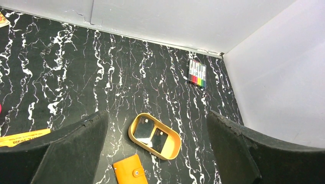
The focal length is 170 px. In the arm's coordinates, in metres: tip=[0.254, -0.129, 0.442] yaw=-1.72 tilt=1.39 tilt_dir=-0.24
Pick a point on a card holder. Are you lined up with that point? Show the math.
Card holder: at (129, 173)
Where the gripper would land, going straight down: (93, 161)
Gap right in the image ~ 0.109 m
Gap up in the image ~ -0.031 m
Image right, in the arm's axes = (cos(yaw), sin(yaw)) = (cos(-1.72), sin(-1.72)) = (-0.149, -0.989)
Image up, in the arm's axes = (-sin(yaw), cos(yaw)) = (0.989, -0.149)
Move = gap right * image right + gap up * image up = 0.109 * (-0.149, -0.989) + (-0.031) * (0.989, -0.149) = (-0.047, -0.103) m
Goal = tip + move = (0.254, -0.129) + (-0.047, -0.103) = (0.207, -0.232) m
Length of the move = sqrt((-0.047)**2 + (-0.103)**2) = 0.113 m
Lined up (within 0.02 m)? 0.113 >= 0.02, so no
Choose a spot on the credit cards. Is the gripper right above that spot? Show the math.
Credit cards: at (144, 130)
Where the gripper would land, going straight down: (93, 161)
Gap right in the image ~ 0.146 m
Gap up in the image ~ 0.103 m
Image right, in the arm's axes = (cos(yaw), sin(yaw)) = (cos(-1.72), sin(-1.72)) = (-0.149, -0.989)
Image up, in the arm's axes = (-sin(yaw), cos(yaw)) = (0.989, -0.149)
Move = gap right * image right + gap up * image up = 0.146 * (-0.149, -0.989) + 0.103 * (0.989, -0.149) = (0.080, -0.160) m
Goal = tip + move = (0.254, -0.129) + (0.080, -0.160) = (0.334, -0.289) m
Length of the move = sqrt(0.080**2 + (-0.160)**2) = 0.179 m
Lined up (within 0.02 m)? 0.179 >= 0.02, so no
